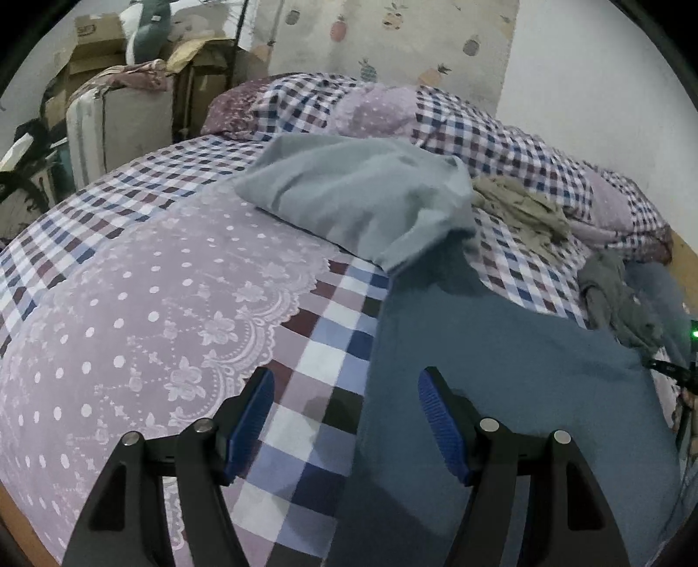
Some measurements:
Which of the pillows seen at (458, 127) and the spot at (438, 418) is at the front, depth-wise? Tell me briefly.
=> The spot at (438, 418) is the nearer one.
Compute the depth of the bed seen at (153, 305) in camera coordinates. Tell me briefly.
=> Depth: 160 mm.
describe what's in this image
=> A wide-angle view past two black gripper jaws with blue pads shows a bed with checkered and polka-dot lace-print bedding, a large blue-grey cloth spread on it, other crumpled fabrics, and boxes piled in the back corner.
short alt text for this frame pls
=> Gripper-camera view of a blue-grey cloth laid on a checkered bed.
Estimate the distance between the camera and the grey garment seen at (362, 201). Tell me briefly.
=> It's 251 mm away.
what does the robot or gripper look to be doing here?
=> It looks like a cloth-handling job, maybe folding or tidying a large blue-grey piece of fabric on a bed.
